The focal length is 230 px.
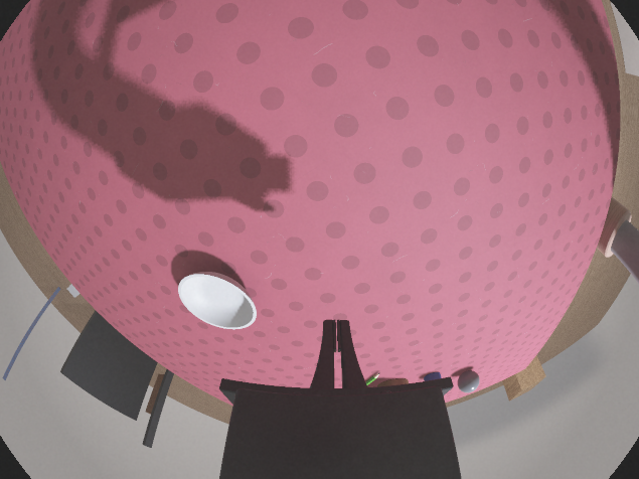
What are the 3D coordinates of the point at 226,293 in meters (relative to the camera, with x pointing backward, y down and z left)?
(-0.211, 0.052, 0.090)

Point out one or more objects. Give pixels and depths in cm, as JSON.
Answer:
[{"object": "ball", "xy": [468, 381], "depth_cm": 32.4}, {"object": "bowl", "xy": [217, 300], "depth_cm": 21.8}, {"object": "cylinder", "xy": [432, 376], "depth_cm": 33.3}]

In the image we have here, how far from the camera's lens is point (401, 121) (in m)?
0.13

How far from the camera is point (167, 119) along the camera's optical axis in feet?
0.40

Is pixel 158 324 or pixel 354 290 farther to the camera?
pixel 158 324

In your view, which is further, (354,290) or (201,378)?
(201,378)

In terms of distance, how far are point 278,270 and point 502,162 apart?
0.672 ft

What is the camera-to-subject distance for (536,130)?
11.3cm

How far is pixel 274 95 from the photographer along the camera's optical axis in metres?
0.12

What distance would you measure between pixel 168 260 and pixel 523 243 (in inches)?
14.08

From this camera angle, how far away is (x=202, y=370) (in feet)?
1.17

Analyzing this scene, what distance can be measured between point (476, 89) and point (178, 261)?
0.28 meters

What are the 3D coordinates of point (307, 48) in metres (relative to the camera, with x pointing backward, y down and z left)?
(-0.102, -0.108, 0.007)

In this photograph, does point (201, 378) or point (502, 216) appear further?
point (201, 378)

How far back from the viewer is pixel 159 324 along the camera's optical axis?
26.9cm

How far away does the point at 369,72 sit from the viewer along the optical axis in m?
0.11

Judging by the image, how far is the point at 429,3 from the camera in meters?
0.08

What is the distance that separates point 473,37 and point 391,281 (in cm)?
20.6
